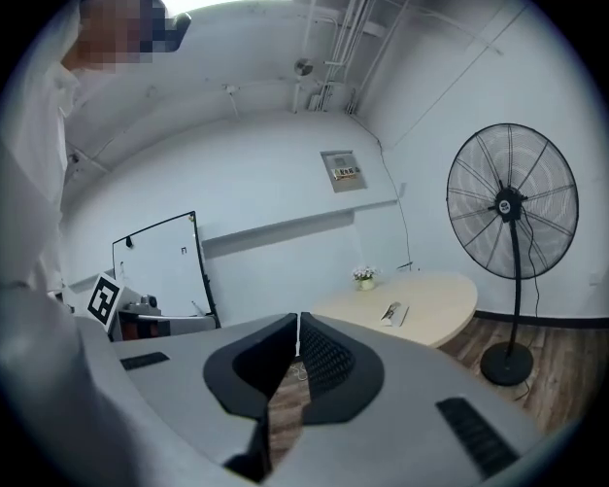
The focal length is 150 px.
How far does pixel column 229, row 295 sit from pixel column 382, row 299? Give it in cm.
136.9

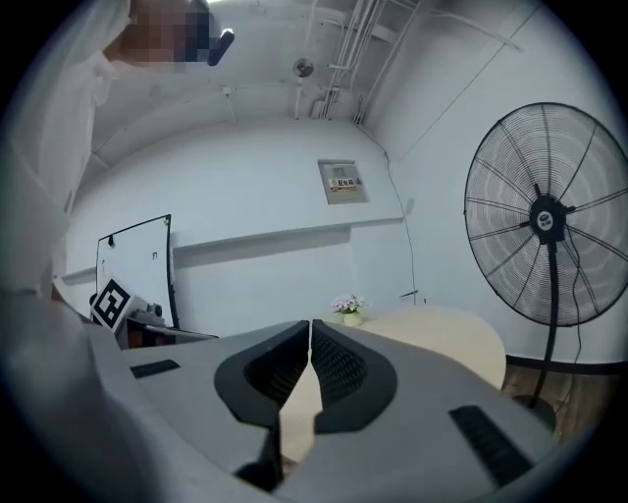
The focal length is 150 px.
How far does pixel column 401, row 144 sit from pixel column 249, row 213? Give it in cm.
179.6

